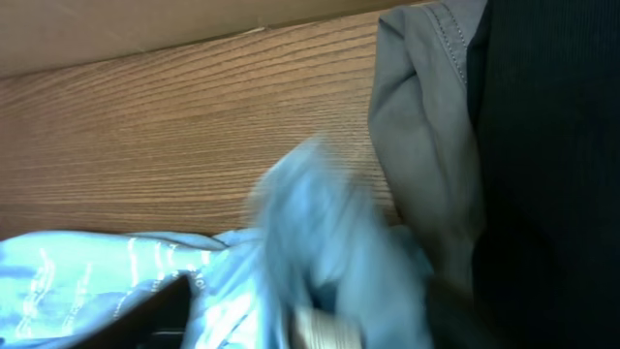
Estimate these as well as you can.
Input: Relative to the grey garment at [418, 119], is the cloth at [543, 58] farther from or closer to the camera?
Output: Closer.
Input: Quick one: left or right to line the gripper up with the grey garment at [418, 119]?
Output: Right.
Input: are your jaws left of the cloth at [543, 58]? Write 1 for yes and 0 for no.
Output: 1
